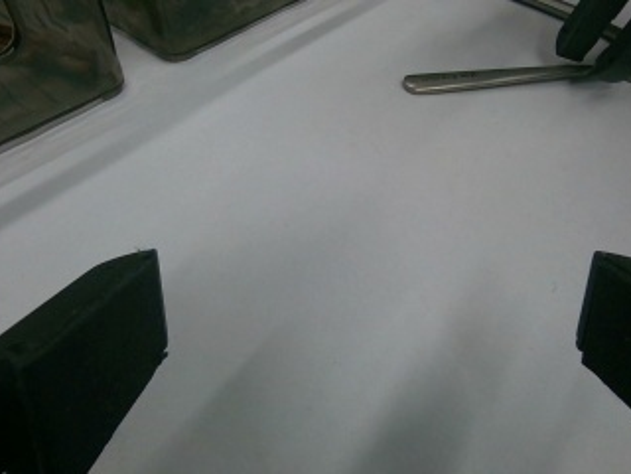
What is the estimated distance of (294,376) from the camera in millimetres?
120

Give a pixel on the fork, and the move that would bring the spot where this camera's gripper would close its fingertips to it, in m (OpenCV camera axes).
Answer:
[509,76], offset (0.085, -0.089, 0.103)

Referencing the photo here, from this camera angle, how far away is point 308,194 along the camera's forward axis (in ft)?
0.525

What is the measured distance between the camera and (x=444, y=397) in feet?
0.391

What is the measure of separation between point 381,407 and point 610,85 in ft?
0.720

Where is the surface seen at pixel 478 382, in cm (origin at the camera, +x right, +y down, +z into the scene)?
(4.7, 4.2, 12.2)

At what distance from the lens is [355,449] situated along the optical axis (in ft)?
0.360

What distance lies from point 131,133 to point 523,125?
17.3 centimetres

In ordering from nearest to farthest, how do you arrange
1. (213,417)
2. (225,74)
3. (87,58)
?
(213,417) → (87,58) → (225,74)

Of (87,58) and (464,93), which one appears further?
(464,93)

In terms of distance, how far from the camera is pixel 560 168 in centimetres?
18.0

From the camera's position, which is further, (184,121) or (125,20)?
(125,20)

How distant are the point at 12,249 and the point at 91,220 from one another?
0.078ft

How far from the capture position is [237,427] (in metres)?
0.111

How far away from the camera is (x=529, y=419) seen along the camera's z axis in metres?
0.117

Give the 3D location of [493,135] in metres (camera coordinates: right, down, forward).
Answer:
(0.081, -0.046, 0.190)

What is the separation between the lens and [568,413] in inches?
4.68

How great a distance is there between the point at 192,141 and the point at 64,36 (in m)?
0.055
